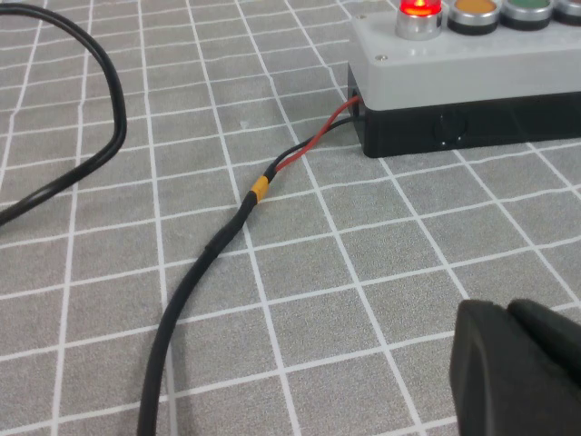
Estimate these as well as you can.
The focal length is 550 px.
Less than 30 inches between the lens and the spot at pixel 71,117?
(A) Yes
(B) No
A

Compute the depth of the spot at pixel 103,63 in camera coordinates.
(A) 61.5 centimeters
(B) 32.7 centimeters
B

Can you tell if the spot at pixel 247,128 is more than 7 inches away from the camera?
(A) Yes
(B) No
A

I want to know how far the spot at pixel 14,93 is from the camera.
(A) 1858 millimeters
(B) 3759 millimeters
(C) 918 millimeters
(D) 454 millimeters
D

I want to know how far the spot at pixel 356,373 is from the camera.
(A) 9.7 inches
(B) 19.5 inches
A

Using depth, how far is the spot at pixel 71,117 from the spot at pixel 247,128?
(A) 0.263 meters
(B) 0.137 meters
B

